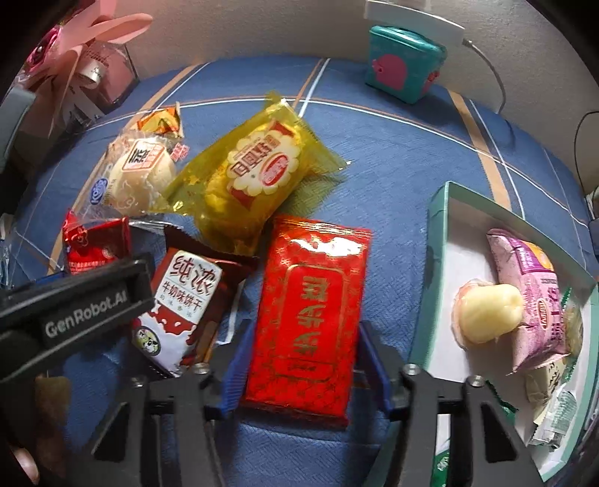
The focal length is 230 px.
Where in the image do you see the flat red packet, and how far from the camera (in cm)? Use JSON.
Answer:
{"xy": [311, 318], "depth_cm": 11.2}

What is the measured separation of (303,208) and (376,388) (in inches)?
4.42

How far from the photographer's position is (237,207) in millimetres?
109

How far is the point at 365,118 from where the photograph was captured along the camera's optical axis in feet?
0.593

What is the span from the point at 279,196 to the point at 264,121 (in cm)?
4.6

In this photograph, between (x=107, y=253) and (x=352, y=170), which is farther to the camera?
(x=352, y=170)

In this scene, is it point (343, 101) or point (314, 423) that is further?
point (343, 101)

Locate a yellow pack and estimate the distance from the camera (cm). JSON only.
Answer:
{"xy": [255, 176], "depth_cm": 10.9}

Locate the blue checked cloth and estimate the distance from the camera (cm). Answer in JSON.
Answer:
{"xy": [393, 157], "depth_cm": 16.3}

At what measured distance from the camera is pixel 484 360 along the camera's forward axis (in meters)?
0.109

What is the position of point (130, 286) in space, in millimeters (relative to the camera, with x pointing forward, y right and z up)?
(72, -69, -9)

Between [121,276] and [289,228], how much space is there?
0.089m

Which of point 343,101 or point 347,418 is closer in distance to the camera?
point 347,418

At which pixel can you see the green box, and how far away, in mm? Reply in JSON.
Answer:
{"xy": [436, 240], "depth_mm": 118}

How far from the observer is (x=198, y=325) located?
101 millimetres

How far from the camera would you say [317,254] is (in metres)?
0.122

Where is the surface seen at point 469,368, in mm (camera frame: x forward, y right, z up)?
(109, 107, -68)

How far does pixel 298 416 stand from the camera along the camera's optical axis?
0.100m

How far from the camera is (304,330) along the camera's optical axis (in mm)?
110

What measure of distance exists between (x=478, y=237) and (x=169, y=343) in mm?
212

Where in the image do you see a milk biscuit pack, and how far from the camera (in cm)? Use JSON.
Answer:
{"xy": [176, 311], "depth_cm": 10.0}

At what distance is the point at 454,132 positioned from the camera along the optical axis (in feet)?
0.602
